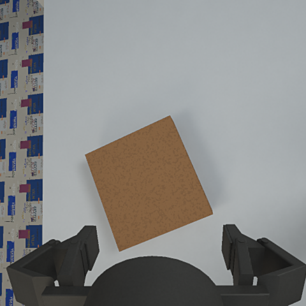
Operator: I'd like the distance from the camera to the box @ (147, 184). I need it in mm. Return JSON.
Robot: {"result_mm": 343}
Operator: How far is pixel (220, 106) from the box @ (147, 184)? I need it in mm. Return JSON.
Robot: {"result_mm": 179}
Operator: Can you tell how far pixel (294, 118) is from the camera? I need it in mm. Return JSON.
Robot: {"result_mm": 338}
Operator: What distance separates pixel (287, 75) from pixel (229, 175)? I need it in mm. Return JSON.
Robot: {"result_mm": 191}
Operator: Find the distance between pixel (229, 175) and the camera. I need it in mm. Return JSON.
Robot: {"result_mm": 353}
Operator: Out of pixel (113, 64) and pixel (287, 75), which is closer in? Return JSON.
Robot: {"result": "pixel (287, 75)"}
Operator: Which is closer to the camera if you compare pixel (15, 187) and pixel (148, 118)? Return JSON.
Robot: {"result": "pixel (148, 118)"}
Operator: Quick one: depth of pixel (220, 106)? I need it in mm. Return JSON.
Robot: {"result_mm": 368}
